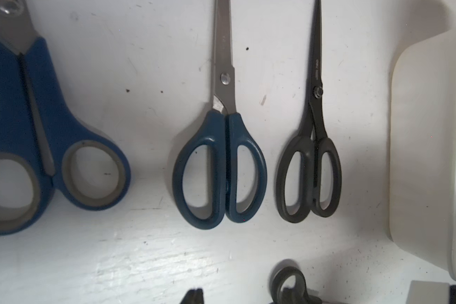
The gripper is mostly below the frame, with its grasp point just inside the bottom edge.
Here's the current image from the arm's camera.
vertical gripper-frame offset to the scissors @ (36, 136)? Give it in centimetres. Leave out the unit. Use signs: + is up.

5.0

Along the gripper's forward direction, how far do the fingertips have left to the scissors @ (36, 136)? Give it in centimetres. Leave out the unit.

4.0

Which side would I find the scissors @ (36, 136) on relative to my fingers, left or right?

left

